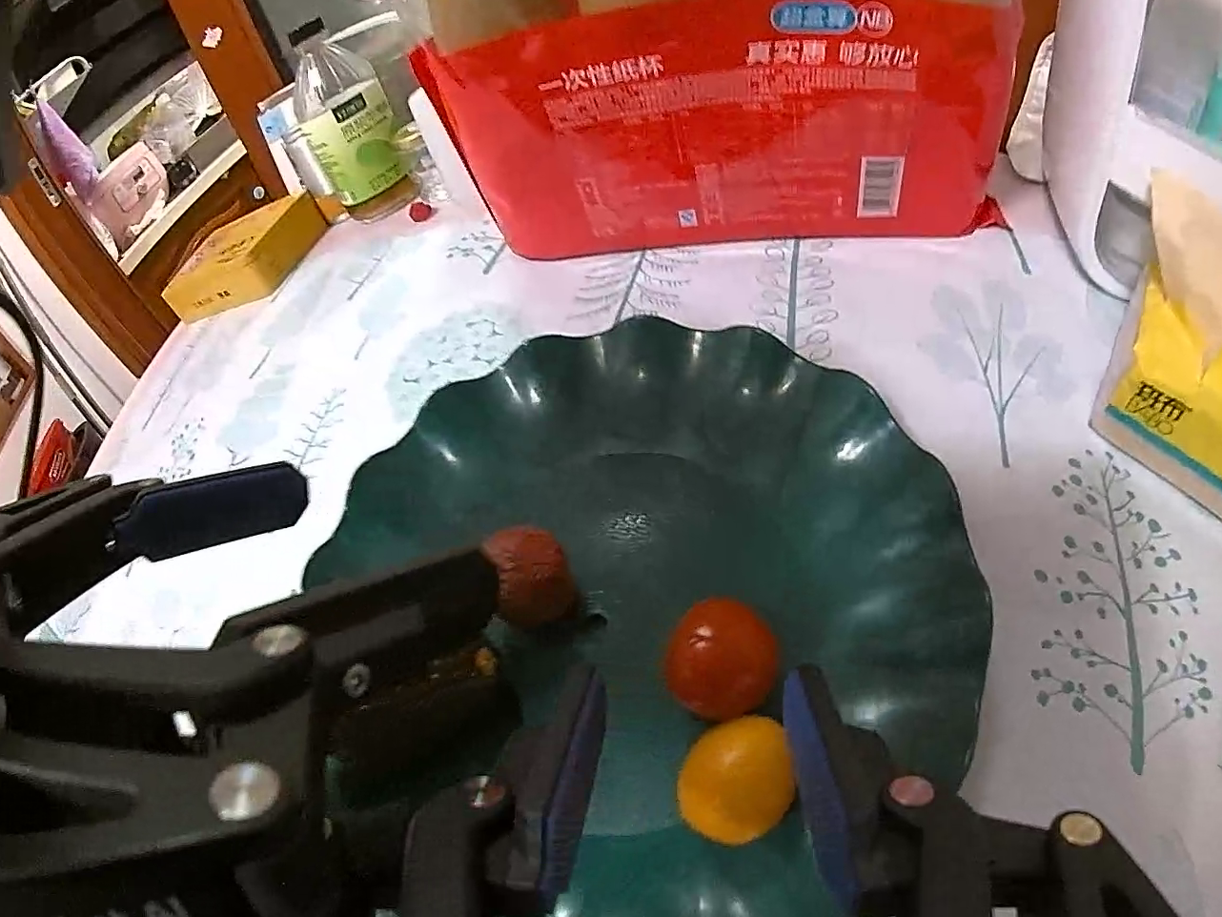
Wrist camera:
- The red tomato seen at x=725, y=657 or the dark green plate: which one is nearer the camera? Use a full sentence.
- For the red tomato seen at x=725, y=657 versus the dark green plate, closer to the camera is the red tomato.
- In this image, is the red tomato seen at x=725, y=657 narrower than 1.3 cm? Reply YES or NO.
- NO
